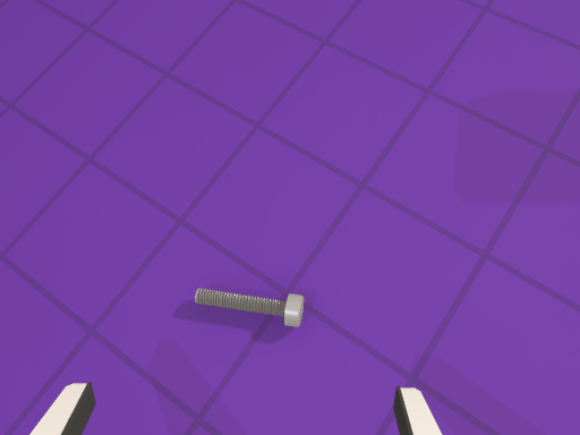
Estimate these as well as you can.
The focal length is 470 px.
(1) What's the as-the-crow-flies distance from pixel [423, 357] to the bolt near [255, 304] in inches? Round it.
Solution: 2in
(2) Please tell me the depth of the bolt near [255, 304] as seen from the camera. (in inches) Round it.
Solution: 6in
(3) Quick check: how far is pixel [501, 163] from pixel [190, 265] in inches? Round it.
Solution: 4in
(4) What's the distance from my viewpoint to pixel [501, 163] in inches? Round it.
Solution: 6in
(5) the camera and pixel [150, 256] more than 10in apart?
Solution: no
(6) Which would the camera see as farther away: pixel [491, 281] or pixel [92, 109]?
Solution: pixel [92, 109]
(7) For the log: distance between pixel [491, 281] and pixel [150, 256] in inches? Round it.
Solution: 4in
